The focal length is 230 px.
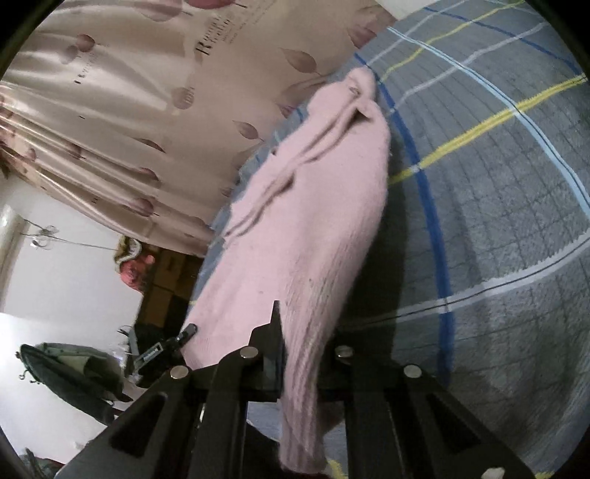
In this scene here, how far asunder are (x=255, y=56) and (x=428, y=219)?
511 mm

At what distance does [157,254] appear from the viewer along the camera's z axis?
4.056 ft

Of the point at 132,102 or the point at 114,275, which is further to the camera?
the point at 114,275

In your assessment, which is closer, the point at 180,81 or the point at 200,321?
the point at 200,321

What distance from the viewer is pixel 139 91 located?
1.440 feet

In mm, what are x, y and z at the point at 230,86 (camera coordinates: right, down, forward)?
(-164, -422, 461)

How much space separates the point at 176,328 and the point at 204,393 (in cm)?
138.7

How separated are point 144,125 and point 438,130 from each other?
80.5cm

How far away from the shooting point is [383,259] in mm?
155

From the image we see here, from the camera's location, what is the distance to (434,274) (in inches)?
4.57

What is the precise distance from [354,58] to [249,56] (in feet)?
0.763

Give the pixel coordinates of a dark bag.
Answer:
(69, 371)

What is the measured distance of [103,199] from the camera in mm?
926

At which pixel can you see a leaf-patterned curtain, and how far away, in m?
(129,121), 0.526 m

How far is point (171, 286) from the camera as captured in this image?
1.215 meters

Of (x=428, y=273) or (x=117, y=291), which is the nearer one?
(x=428, y=273)

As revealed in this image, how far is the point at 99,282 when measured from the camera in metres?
1.244

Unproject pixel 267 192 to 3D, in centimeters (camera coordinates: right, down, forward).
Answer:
(-4.9, -10.7, 41.5)

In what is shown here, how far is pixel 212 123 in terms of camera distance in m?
0.579
